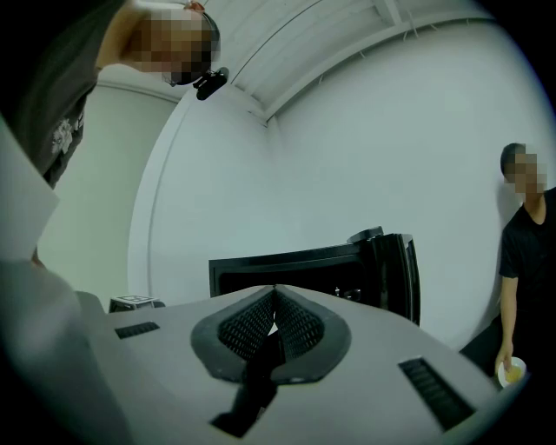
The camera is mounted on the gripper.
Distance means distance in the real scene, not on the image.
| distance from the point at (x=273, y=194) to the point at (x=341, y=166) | 61.0 centimeters. |
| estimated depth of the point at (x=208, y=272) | 62.4 centimeters. |
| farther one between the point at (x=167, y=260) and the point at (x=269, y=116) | The point at (x=269, y=116). |
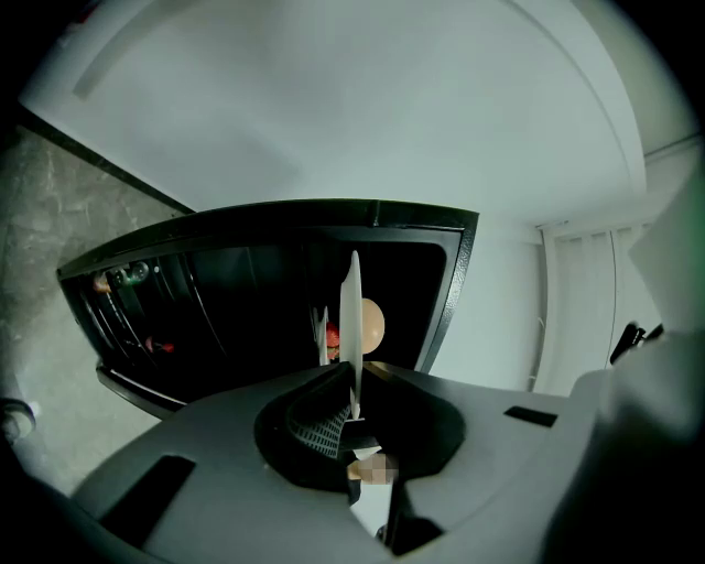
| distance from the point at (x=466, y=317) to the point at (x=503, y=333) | 43.4 centimeters. |
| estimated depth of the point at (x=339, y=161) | 54.0 centimeters. |
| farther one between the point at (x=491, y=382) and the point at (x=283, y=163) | The point at (x=491, y=382). |
